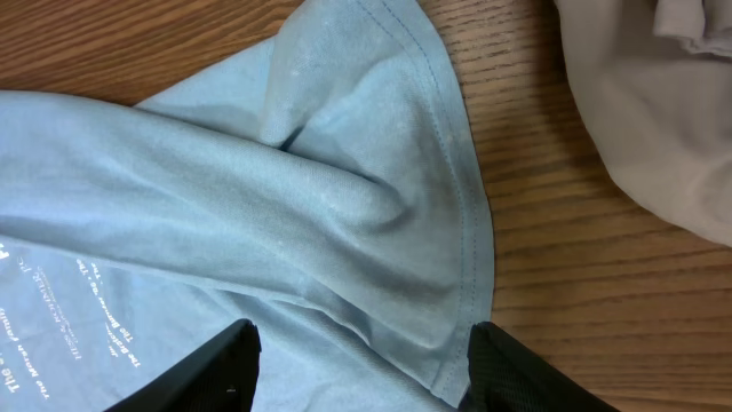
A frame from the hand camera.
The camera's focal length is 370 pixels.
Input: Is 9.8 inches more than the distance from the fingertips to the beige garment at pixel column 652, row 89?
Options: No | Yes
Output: Yes
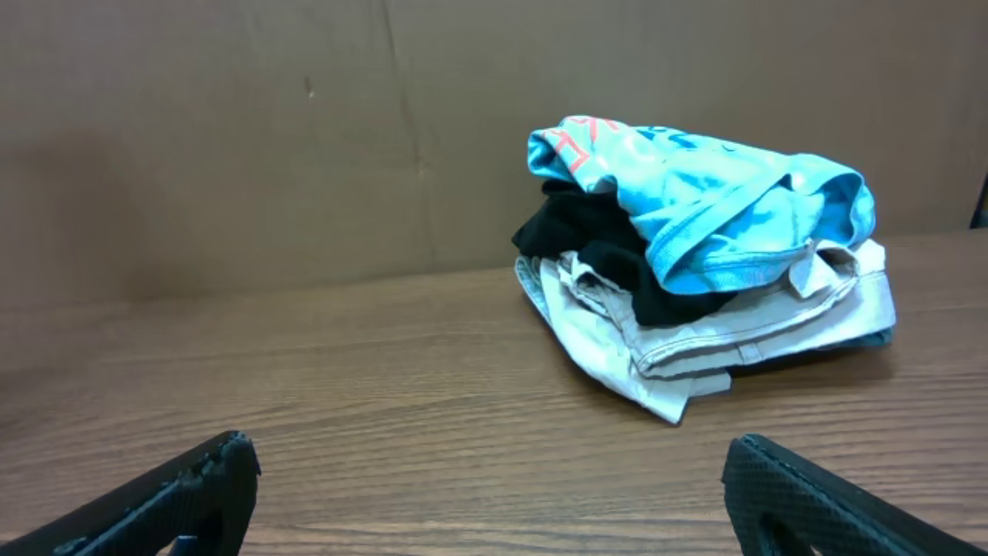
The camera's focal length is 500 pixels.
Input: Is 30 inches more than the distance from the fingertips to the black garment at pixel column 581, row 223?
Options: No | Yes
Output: Yes
